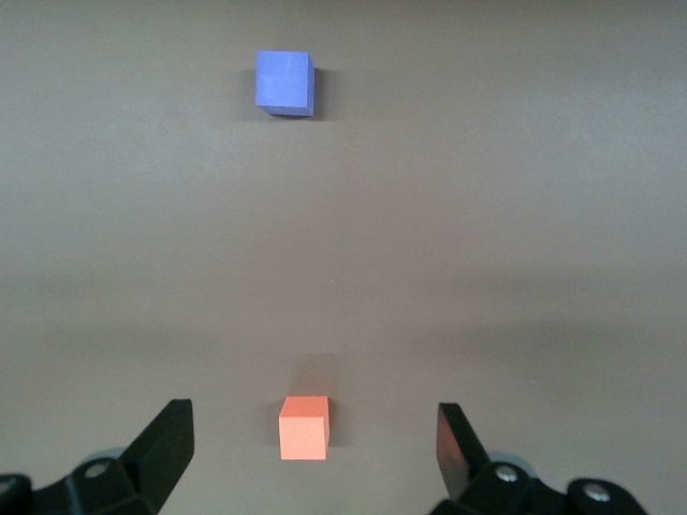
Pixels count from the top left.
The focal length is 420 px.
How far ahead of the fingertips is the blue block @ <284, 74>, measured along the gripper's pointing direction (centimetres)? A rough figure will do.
About 33 centimetres.
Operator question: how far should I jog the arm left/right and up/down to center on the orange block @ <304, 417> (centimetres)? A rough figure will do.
Left: 4 centimetres / down: 20 centimetres.
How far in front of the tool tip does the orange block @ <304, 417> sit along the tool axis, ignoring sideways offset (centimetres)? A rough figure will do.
About 37 centimetres.
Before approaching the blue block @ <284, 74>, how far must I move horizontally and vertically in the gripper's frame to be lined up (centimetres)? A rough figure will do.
Left: 6 centimetres / up: 23 centimetres.
